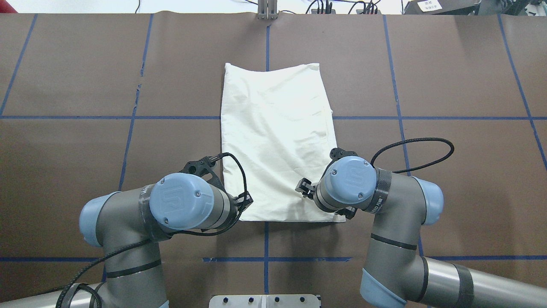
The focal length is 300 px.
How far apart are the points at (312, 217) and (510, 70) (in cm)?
82.1
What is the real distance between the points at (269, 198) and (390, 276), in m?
0.37
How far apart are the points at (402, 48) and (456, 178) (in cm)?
45.2
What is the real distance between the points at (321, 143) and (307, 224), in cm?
23.4
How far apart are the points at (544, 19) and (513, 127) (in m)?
0.48
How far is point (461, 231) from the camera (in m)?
0.79
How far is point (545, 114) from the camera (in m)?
0.91
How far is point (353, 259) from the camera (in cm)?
76.0
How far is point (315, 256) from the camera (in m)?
0.76
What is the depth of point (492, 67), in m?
0.97
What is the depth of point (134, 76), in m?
0.94
